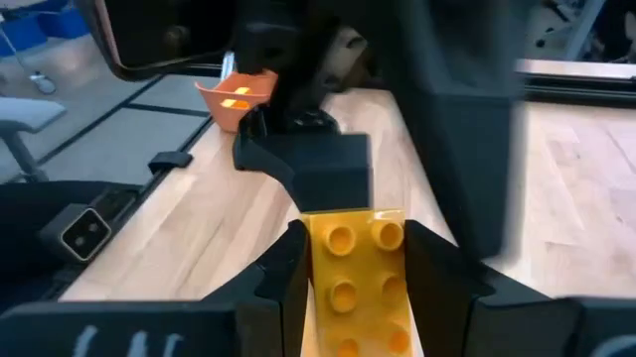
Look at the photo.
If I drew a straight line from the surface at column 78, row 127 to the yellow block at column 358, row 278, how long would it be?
276.4 centimeters.
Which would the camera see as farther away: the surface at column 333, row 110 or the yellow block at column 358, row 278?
The surface at column 333, row 110.
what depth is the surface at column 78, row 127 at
223.6 centimeters.
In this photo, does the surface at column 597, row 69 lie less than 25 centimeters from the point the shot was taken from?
No.
